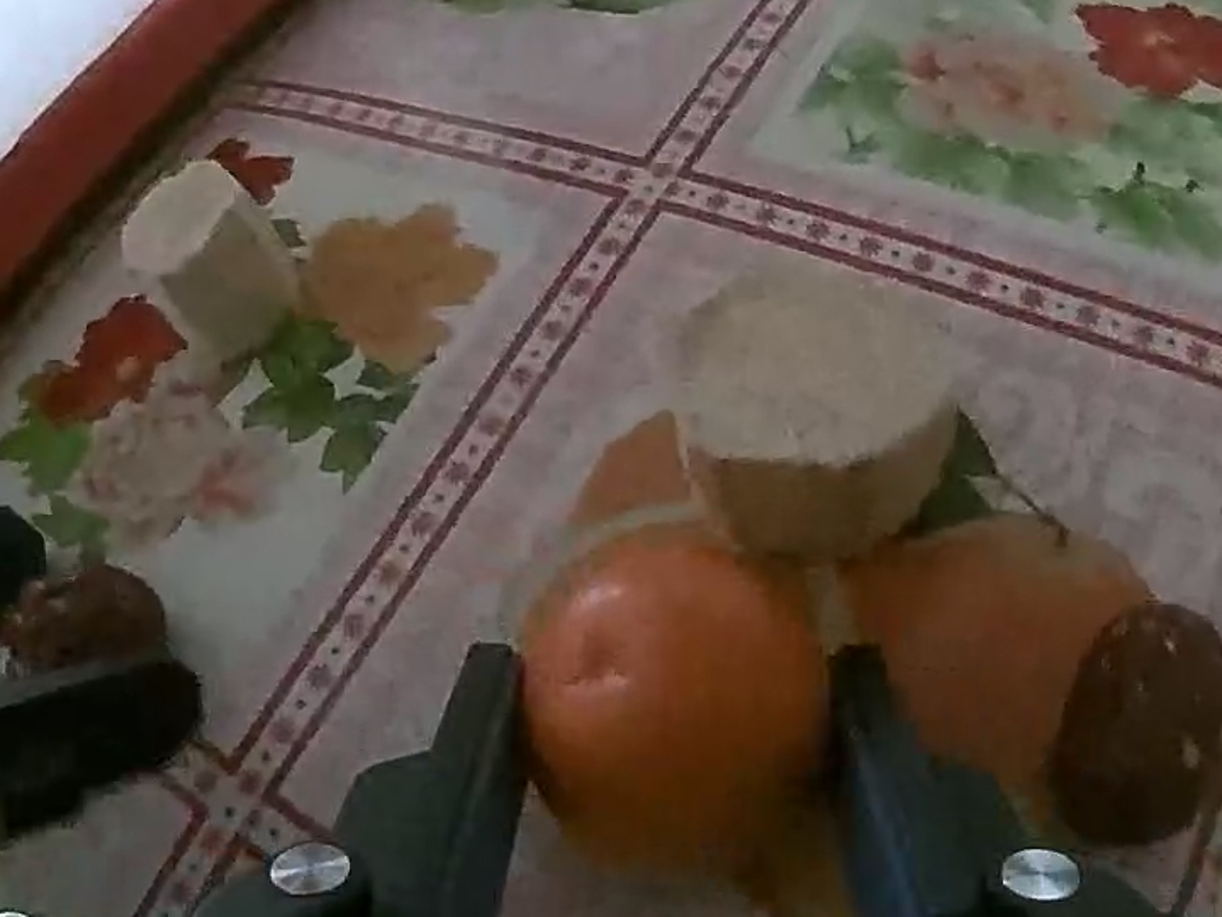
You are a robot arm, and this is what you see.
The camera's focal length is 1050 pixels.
1. Distance between the brown fruit at (1137, 763) and the orange at (674, 686) please
52 mm
2. I'm about to grab the orange at (674, 686). How wide is it?
31 mm
3. How far back from the lens is the brown fruit at (1137, 763)?
101 mm
